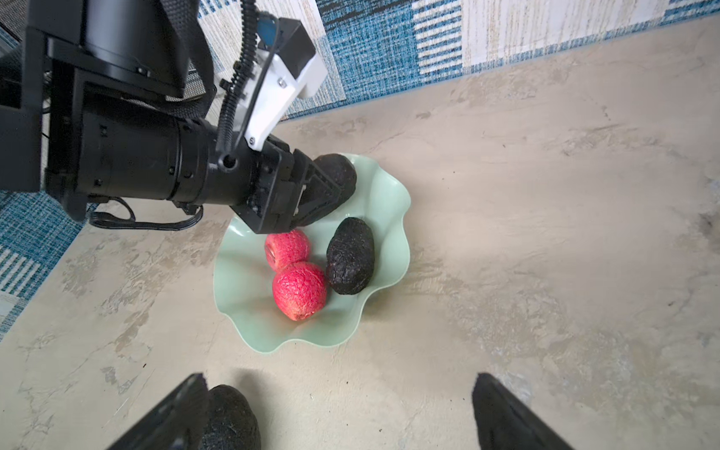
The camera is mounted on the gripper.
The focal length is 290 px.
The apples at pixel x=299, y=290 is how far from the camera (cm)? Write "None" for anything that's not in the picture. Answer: 28.0 centimeters
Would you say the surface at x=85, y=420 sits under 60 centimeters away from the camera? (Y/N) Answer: Y
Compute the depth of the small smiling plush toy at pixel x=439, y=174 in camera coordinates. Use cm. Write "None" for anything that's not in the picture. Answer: None
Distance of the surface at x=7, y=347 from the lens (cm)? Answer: 44.3 centimeters
